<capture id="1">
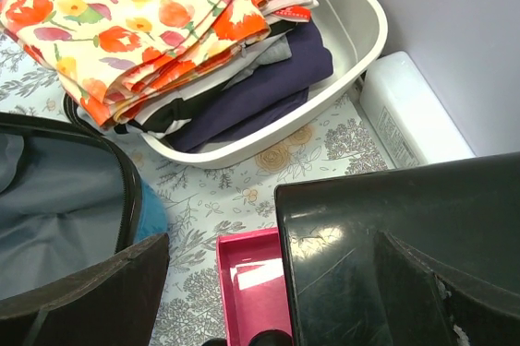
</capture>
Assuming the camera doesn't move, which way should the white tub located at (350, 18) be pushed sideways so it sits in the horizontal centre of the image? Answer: left
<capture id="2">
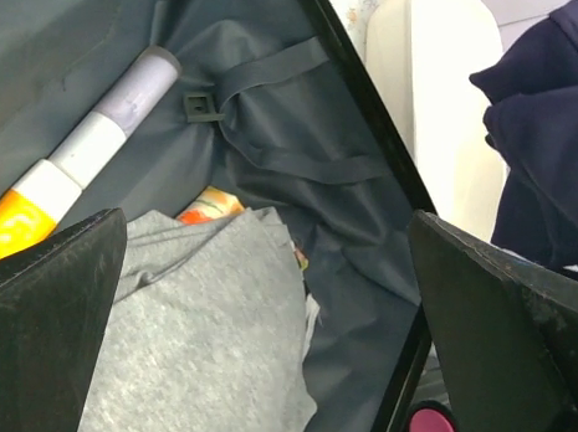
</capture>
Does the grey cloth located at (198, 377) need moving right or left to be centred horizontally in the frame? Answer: right
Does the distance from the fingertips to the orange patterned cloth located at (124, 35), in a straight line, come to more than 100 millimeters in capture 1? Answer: yes
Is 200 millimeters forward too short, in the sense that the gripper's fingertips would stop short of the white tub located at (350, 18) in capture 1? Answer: yes
